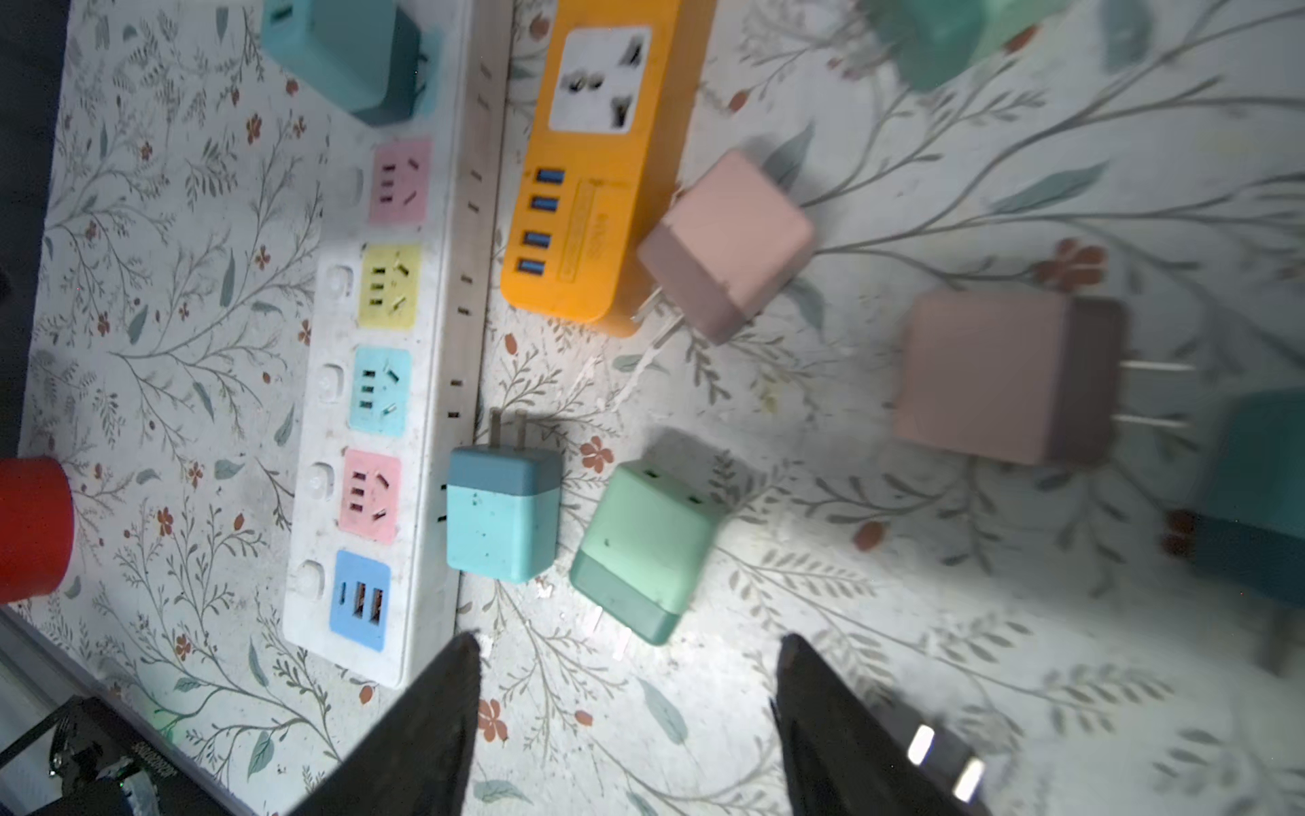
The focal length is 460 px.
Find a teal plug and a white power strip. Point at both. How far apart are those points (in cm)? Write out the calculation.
Teal plug: at (505, 483), depth: about 17.4 cm
White power strip: at (369, 613), depth: about 19.4 cm
Offset in the image plane: about 8.4 cm
Depth offset = 19.4 - 17.4 = 2.0 cm
Distance = sqrt(offset in the image plane^2 + depth offset^2) = sqrt(8.4^2 + 2.0^2) = 8.6 cm
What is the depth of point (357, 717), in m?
0.24
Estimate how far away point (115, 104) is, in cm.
35.7
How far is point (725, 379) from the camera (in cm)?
17.2
